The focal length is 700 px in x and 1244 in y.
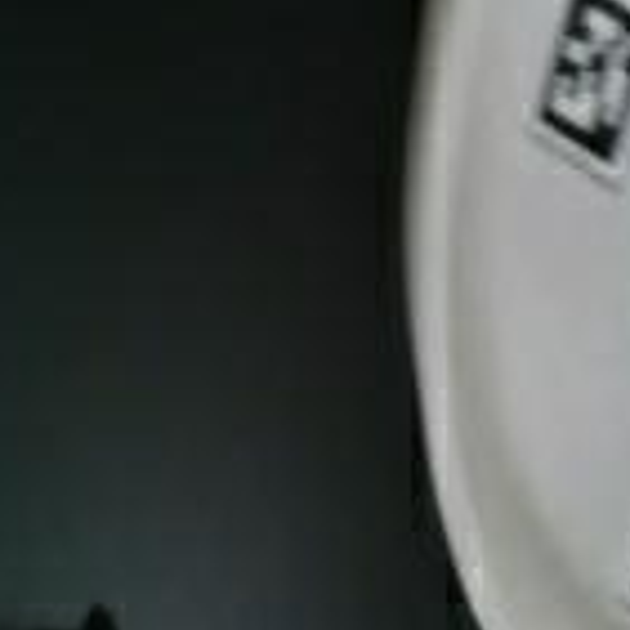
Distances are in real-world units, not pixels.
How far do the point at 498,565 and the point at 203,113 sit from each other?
0.100 metres

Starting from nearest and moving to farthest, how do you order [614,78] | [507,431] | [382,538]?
[614,78] < [507,431] < [382,538]

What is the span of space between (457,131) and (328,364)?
0.052m

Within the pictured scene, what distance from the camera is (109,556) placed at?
0.205 m

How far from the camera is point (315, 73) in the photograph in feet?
0.538

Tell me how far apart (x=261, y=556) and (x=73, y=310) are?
64 mm

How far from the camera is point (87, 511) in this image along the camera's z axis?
200 millimetres

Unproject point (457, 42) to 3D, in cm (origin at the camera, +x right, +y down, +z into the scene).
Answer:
(3.1, -3.3, 15.1)

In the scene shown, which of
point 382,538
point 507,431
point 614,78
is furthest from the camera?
point 382,538

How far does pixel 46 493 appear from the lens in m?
0.198

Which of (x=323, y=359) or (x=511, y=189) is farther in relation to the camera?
(x=323, y=359)

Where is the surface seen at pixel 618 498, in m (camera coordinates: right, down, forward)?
(0.086, 0.029, 0.193)

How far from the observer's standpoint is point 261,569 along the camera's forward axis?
20.7cm

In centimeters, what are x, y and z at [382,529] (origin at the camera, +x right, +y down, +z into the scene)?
(1.9, 3.5, 20.3)

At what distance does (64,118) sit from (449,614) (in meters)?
0.132

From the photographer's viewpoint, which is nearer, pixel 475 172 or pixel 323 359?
pixel 475 172

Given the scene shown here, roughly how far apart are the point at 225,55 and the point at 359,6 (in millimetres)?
31

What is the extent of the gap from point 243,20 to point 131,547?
9.3 centimetres

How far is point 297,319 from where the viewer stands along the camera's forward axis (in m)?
0.183

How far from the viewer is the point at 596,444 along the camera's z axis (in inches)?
7.37

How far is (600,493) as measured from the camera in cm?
19.2

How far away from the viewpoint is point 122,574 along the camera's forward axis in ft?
0.678

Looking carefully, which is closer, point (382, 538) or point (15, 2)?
point (15, 2)
